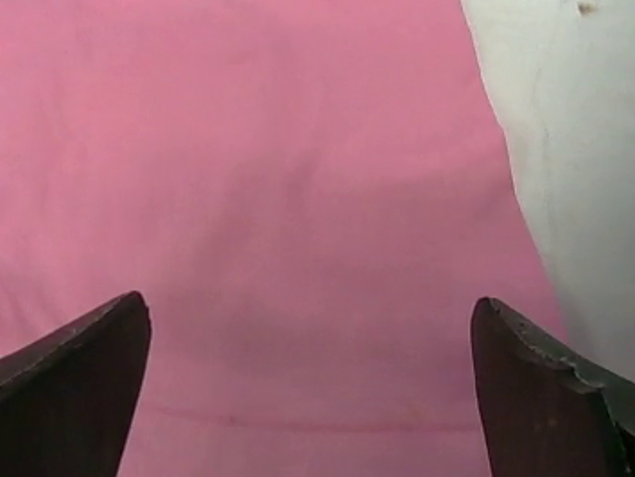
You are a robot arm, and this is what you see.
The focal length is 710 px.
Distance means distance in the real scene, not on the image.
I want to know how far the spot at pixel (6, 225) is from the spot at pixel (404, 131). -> approx. 13.2 centimetres
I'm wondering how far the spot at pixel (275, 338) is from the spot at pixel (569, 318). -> approx. 9.0 centimetres
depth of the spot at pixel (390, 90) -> approx. 22.2 centimetres
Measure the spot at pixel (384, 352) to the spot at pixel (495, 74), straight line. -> approx. 9.4 centimetres
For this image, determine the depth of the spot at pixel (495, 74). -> approx. 22.0 centimetres
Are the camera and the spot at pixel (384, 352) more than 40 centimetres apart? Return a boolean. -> false
